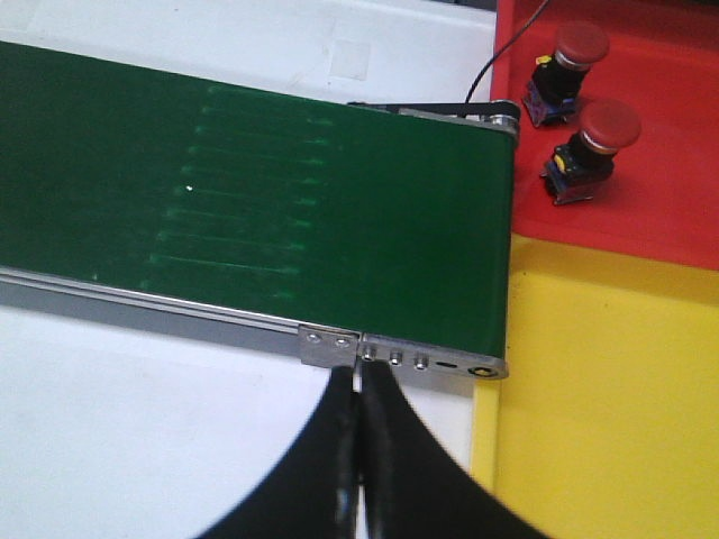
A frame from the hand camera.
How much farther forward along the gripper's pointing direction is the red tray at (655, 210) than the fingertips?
307 millimeters

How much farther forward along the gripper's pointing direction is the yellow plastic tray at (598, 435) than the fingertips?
186 millimeters

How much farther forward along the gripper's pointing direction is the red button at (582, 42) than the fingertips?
317 millimeters

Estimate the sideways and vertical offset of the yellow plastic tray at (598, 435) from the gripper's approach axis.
144 millimeters right and 152 millimeters down

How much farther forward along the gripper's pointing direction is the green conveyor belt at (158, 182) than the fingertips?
216 millimeters

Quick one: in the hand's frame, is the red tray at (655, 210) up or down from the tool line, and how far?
43 millimeters down

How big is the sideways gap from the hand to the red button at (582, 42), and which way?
152 millimeters right

